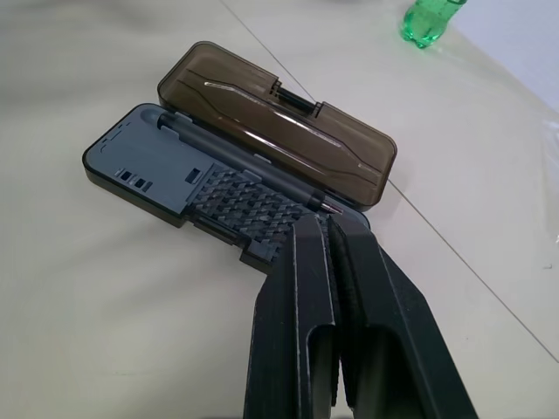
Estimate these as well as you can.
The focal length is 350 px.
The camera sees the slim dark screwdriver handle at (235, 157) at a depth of 26.0 cm.
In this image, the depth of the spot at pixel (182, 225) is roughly 24.3 cm.
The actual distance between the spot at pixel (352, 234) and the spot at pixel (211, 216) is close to 16.6 cm.
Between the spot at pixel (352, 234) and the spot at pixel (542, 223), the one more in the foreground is the spot at pixel (352, 234).
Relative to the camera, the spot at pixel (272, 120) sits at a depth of 28.9 cm.
